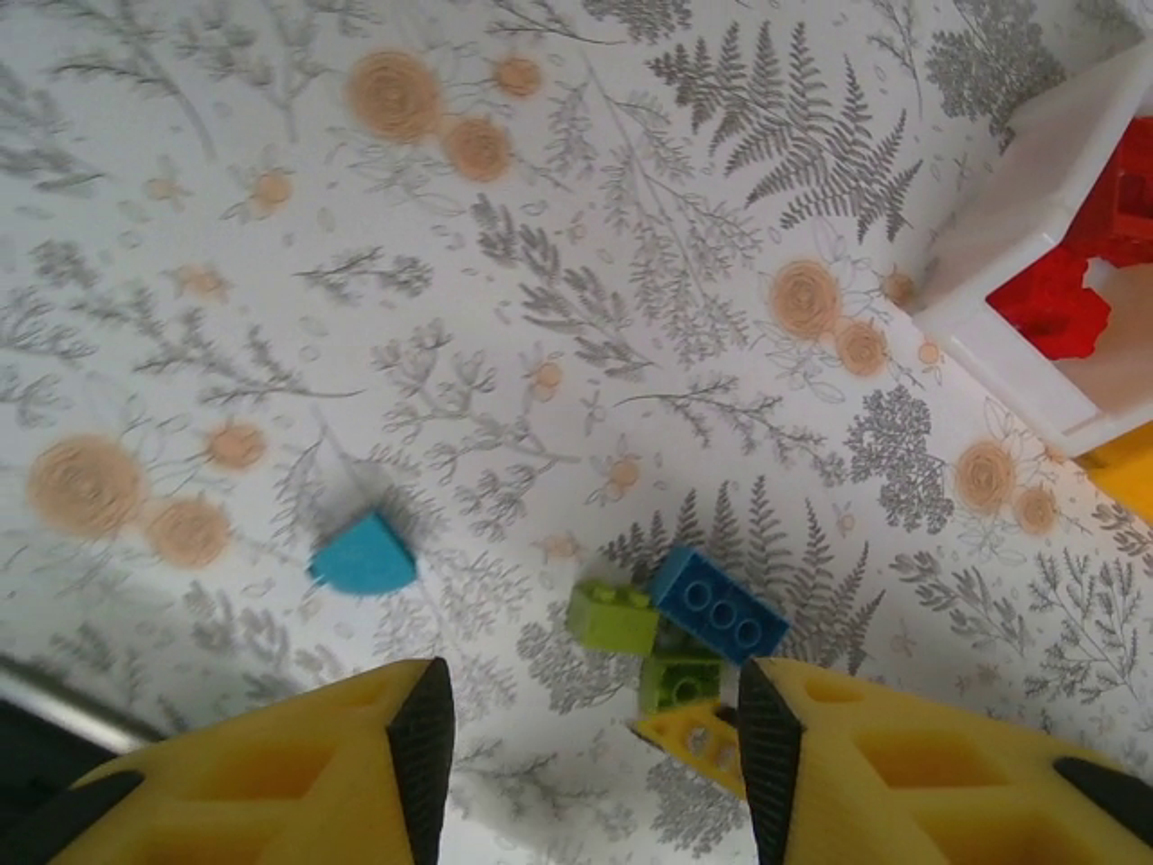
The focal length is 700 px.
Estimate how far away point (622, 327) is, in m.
0.330
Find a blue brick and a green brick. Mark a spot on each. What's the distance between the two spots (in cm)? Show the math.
Blue brick: pixel (690, 590), depth: about 32.1 cm
Green brick: pixel (609, 617), depth: about 29.7 cm
Gap across the image: about 3.8 cm
Depth gap = 32.1 - 29.7 = 2.4 cm
Straight-line distance = sqrt(gap across the image^2 + depth gap^2) = sqrt(3.8^2 + 2.4^2) = 4.5 cm
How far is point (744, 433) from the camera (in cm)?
34.8
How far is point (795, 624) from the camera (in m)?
0.357
